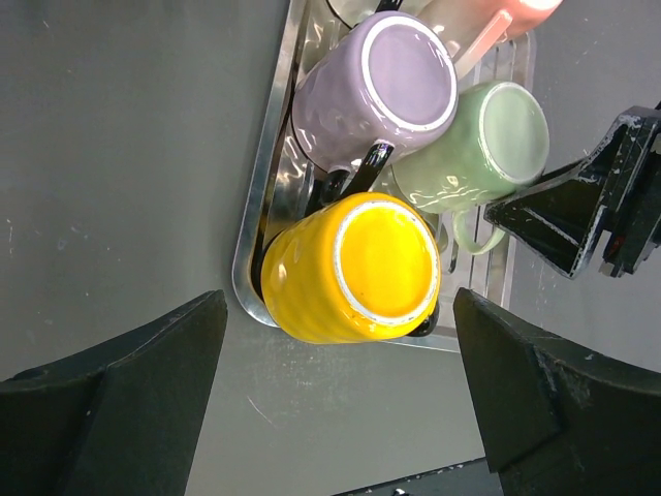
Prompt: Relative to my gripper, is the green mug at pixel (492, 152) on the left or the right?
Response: right

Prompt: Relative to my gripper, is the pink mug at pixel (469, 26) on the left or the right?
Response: right

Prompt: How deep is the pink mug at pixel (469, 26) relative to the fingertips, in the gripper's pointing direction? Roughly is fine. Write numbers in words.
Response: twenty-six centimetres

